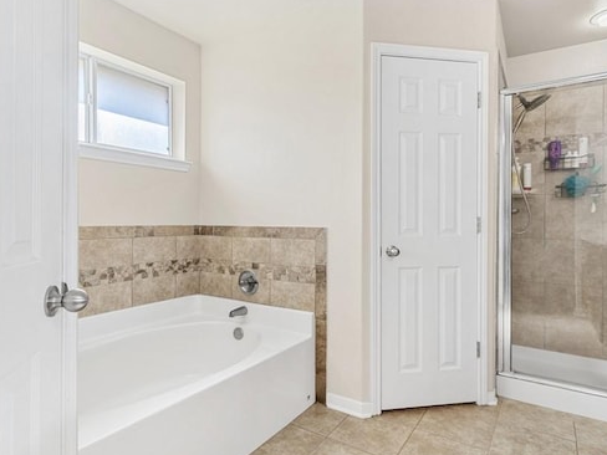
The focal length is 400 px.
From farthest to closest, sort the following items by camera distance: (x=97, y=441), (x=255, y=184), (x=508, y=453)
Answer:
(x=255, y=184) > (x=508, y=453) > (x=97, y=441)

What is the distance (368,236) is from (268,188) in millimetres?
755

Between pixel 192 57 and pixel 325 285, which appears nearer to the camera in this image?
pixel 325 285

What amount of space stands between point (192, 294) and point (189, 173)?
0.87 m

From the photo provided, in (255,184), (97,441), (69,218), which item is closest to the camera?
(69,218)

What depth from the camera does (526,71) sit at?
3259 millimetres

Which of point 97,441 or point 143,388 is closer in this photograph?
point 97,441

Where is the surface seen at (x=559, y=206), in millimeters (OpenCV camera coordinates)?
(1701, -134, 2789)

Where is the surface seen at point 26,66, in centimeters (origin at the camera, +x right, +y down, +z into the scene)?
(-52, -30, 73)

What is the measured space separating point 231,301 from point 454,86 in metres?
1.93

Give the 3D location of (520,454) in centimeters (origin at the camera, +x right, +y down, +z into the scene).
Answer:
(101, 106, 191)

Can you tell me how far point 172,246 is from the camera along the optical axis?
8.92 ft

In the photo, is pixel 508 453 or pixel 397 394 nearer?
pixel 508 453

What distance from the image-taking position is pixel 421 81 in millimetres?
2348

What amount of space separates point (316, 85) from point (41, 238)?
1968 millimetres

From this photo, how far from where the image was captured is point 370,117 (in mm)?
2299

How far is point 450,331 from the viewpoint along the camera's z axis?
240 cm

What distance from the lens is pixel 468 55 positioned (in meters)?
2.40

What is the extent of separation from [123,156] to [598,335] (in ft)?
10.5

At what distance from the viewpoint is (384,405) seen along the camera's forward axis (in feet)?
7.54

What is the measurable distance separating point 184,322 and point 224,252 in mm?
541

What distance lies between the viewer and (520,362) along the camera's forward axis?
2645 millimetres

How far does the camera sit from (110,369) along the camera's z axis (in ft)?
7.01
